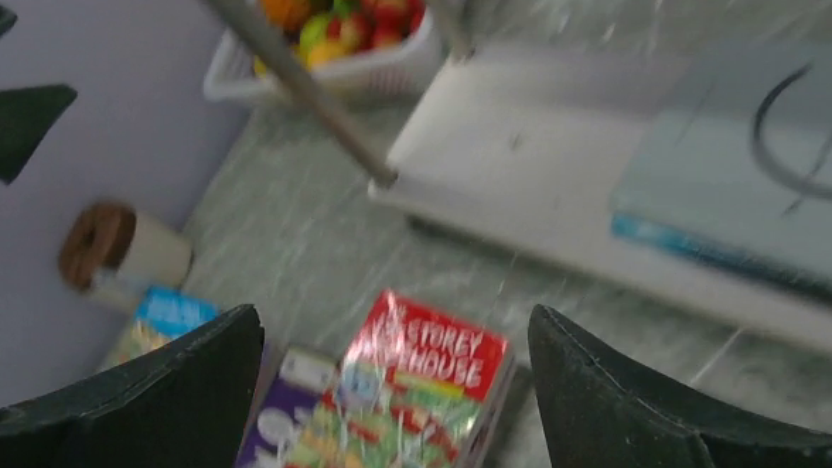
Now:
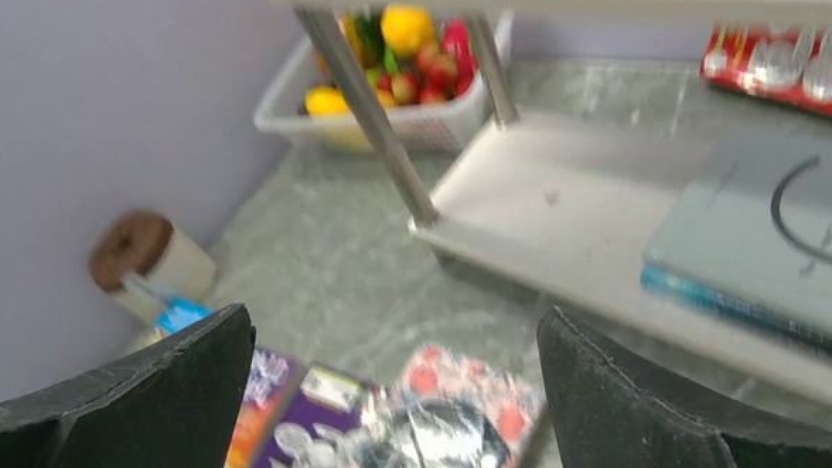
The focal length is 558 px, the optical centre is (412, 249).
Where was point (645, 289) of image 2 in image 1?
[619, 238]
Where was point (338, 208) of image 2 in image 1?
[305, 172]
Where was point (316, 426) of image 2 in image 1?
[296, 410]
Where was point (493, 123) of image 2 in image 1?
[449, 62]
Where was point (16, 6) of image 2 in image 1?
out of view
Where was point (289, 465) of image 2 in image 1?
[274, 453]
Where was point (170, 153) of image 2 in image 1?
[123, 136]
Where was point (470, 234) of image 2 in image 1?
[432, 191]
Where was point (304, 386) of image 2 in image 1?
[282, 369]
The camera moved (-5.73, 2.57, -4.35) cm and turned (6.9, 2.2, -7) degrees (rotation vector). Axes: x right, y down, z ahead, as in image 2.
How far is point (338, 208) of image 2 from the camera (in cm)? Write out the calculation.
In image 1: (305, 172)
Lens distortion: small
Without the rotation = (305, 172) rotated by (-6.9, -2.2, 7) degrees = (290, 225)
Disparity in x = 290 - 338 = -48 px
Pixels from centre = 290 - 412 = -122 px
Depth = (focal length * move right - pixels from centre * move ahead) / disparity = (558 * (-5.73) - (-122) * (-4.35)) / (-48) = (-3197.34 - 530.7) / (-48) = -3728.04 / (-48) = 77.7 cm
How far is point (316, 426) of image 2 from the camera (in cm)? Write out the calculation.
In image 1: (296, 410)
Lens distortion: small
Without the rotation = (296, 410) rotated by (-6.9, -2.2, 7) degrees = (244, 470)
Disparity in x = 244 - 316 = -72 px
Pixels from centre = 244 - 412 = -168 px
Depth = (focal length * move right - pixels from centre * move ahead) / disparity = (558 * (-5.73) - (-168) * (-4.35)) / (-72) = (-3197.34 - 730.8) / (-72) = -3928.14 / (-72) = 54.6 cm
